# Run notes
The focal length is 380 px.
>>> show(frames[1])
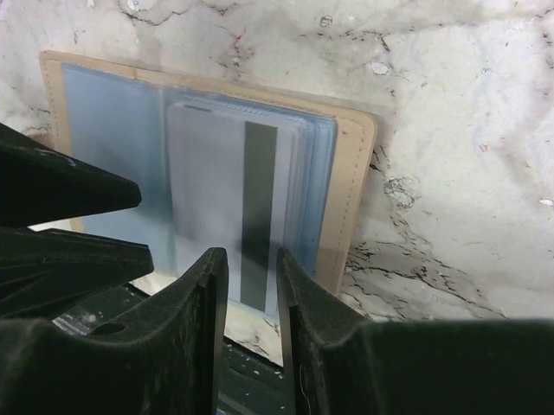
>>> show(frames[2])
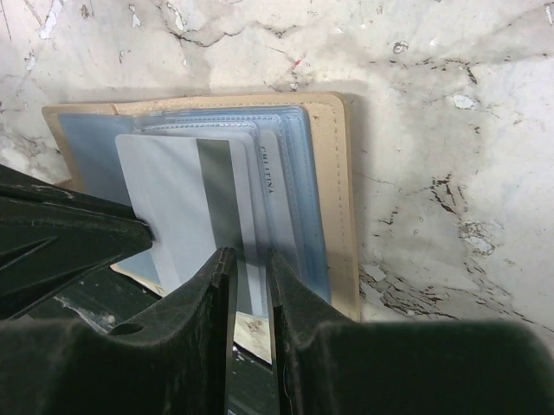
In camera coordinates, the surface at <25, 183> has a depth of 14.1 cm.
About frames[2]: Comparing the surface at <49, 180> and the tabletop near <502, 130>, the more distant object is the surface at <49, 180>.
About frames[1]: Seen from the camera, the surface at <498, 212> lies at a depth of 12.4 cm.
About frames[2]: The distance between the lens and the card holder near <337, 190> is 12.8 cm.
